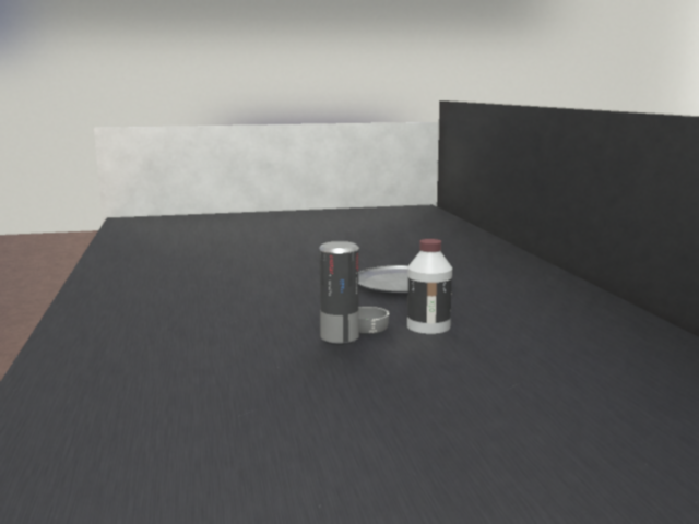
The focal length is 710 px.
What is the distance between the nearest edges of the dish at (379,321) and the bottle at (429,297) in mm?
27mm
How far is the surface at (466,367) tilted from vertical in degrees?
90 deg
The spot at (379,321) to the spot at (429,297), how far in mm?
79mm
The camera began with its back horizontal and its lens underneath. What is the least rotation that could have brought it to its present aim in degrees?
76 deg
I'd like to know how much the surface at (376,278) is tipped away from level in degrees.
2 deg
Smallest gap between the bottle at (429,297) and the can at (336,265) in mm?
82mm
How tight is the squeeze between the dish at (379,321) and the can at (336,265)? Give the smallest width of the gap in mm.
8mm
